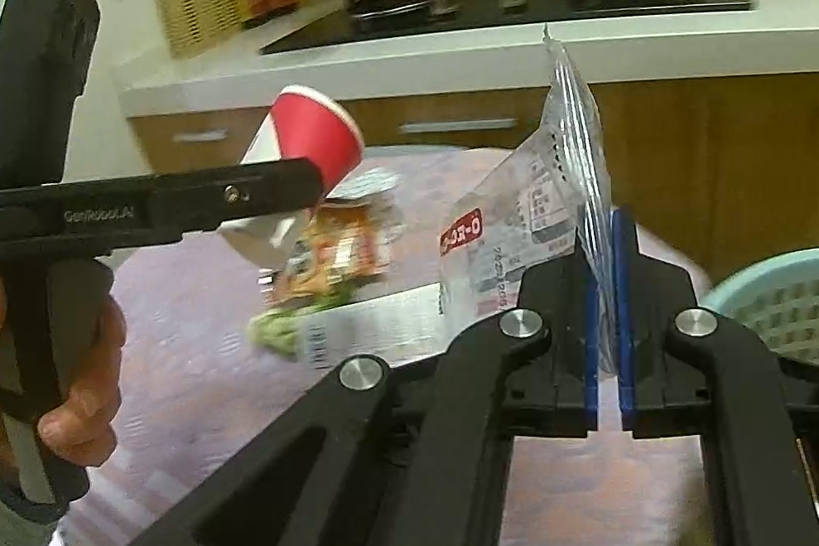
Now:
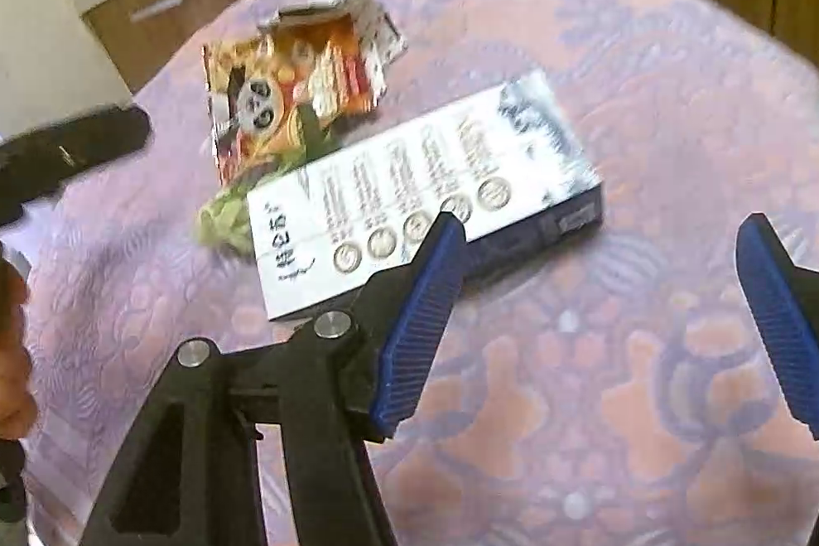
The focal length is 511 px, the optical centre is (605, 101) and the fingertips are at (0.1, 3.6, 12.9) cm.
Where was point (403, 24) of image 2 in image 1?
[405, 212]
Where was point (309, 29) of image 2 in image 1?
[338, 210]
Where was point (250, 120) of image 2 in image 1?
[294, 265]
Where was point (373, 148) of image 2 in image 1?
[380, 305]
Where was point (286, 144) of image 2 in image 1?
[317, 287]
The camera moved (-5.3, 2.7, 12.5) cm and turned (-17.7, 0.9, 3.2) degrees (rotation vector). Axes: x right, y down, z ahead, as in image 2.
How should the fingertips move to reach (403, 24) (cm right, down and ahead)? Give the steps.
Match in image 1: (405, 212)
Lens distortion: too large to triangulate
Estimated depth ≈ 32.6 cm
Right of the camera ≈ -13.7 cm
Down from the camera ≈ -5.3 cm
From the fingertips = (right, down, depth) − fingertips = (-13.7, -5.3, 32.6) − (0.1, 3.6, 12.9) = (-13.8, -8.9, 19.7) cm
Between the fingers? no
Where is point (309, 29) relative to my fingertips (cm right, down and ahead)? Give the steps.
Match in image 1: (338, 210)
Lens distortion: too large to triangulate
Estimated depth ≈ 25.6 cm
Right of the camera ≈ -17.0 cm
Down from the camera ≈ -4.2 cm
From the fingertips = (right, down, depth) − fingertips = (-17.0, -4.2, 25.6) − (0.1, 3.6, 12.9) = (-17.1, -7.8, 12.7) cm
Between the fingers? no
